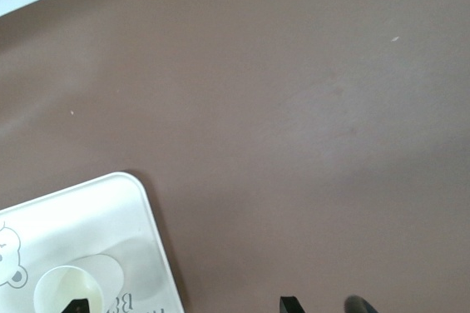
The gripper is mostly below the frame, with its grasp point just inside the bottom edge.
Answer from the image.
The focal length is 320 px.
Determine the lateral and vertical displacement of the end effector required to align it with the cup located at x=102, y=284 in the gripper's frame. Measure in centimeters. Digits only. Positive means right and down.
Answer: -9.5, 6.3
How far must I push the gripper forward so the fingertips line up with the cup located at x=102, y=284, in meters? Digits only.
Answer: 0.165
